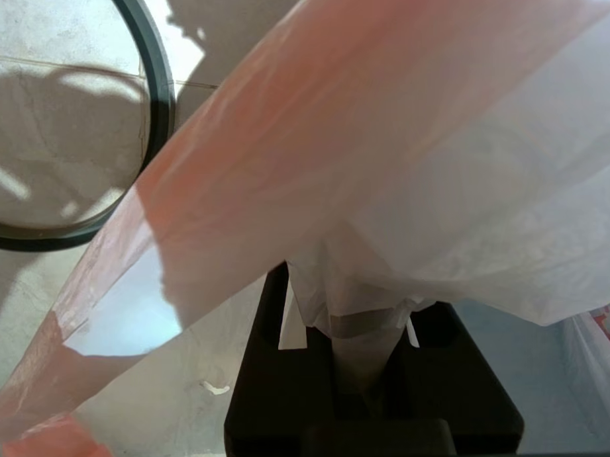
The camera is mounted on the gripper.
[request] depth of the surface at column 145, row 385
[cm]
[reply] ~43.8cm
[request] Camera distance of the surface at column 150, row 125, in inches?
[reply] ~12.7in
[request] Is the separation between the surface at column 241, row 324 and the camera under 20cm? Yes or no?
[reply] no
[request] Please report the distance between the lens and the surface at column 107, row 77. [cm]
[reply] ~30.7cm
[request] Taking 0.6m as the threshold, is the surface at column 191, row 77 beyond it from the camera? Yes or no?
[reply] no
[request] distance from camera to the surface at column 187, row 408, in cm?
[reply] ~45.1cm
